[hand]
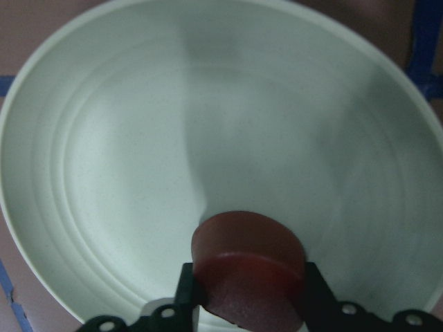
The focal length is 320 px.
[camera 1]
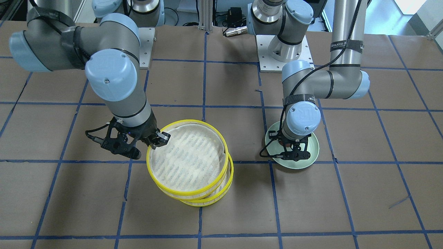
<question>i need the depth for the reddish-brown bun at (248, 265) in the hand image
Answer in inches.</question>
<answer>5.2 in</answer>
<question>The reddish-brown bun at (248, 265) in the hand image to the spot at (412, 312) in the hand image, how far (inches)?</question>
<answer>2.3 in</answer>
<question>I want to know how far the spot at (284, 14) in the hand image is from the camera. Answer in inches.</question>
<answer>4.2 in</answer>
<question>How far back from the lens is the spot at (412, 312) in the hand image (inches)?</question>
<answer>4.2 in</answer>
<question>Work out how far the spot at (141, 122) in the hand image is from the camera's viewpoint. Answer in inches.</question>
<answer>5.8 in</answer>
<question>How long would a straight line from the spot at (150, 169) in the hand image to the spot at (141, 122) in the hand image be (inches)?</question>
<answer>1.0 in</answer>
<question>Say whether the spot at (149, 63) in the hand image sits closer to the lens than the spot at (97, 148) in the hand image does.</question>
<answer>yes</answer>
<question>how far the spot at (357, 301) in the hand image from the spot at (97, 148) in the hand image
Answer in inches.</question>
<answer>5.9 in</answer>
